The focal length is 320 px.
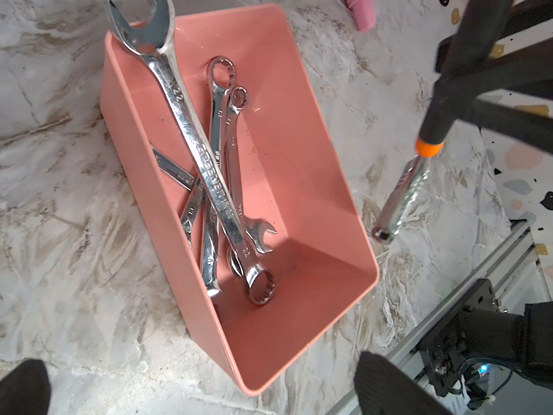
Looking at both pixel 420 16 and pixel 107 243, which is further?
pixel 420 16

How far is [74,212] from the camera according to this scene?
8.46 inches

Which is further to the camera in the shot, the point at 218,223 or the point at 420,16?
the point at 420,16

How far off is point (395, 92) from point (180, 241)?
0.43m

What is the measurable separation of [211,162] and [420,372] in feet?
1.29

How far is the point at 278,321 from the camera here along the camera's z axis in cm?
27.7

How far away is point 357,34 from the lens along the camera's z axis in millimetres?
467

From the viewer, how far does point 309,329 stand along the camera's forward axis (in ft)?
0.83

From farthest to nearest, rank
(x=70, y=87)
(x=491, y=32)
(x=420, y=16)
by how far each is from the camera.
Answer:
(x=420, y=16) > (x=70, y=87) > (x=491, y=32)

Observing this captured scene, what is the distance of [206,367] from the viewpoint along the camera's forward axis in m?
0.28

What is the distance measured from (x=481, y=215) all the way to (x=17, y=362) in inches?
26.54

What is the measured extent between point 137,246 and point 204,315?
0.08 meters

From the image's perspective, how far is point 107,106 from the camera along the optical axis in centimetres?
21.1

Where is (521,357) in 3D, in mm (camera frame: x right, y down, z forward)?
(280, 163, 464)

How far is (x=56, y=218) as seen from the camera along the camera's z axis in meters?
0.21

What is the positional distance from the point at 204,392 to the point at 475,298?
1.464 feet

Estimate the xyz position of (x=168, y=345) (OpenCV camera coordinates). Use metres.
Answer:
(-0.089, 0.106, 0.254)

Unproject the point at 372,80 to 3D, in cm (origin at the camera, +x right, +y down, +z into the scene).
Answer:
(12.5, -16.4, 47.7)

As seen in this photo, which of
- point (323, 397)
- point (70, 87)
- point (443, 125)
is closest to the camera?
point (443, 125)

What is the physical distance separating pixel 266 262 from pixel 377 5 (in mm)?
409

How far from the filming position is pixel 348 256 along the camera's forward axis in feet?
1.00

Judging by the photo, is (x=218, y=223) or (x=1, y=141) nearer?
(x=1, y=141)

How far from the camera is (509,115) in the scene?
0.16 meters
